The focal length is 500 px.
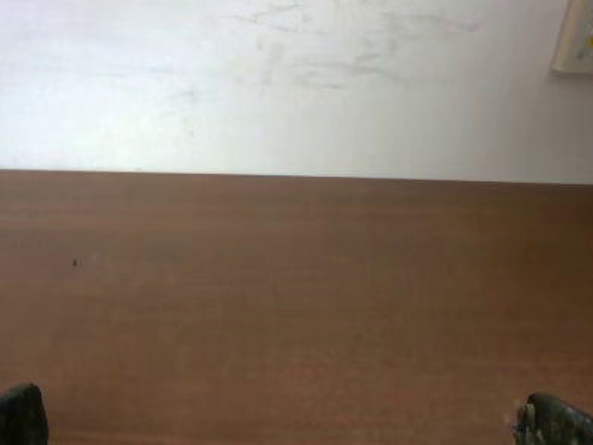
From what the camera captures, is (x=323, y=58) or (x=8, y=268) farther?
(x=323, y=58)

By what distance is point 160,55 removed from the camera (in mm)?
561

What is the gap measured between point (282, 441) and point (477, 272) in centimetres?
25.9

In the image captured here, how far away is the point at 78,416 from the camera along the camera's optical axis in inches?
11.56

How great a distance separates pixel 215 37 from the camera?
1.819ft

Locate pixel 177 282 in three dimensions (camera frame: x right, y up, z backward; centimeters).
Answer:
(-10.2, -5.2, -42.1)

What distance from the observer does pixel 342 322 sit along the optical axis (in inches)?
15.12

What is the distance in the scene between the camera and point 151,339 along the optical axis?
358 mm

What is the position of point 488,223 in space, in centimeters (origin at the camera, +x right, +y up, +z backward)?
(21.0, -0.1, -54.4)

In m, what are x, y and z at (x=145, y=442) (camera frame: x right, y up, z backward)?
(-0.087, -0.127, -0.281)

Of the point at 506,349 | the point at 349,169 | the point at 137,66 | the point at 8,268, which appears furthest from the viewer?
the point at 349,169

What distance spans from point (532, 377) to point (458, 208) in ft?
0.870

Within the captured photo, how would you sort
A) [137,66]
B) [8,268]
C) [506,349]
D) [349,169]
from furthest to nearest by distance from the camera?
[349,169]
[137,66]
[8,268]
[506,349]

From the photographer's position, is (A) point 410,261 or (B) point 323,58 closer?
(A) point 410,261

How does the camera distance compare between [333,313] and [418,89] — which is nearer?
[333,313]

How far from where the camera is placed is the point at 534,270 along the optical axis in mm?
463

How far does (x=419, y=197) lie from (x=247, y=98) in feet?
0.776

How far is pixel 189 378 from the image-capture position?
1.067 feet

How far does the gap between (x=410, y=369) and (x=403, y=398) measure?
0.028 m

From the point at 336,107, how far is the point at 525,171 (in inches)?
10.28

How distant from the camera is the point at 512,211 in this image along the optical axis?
0.574 metres

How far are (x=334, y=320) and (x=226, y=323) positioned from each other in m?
0.084

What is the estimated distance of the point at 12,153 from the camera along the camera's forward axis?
1.988 ft
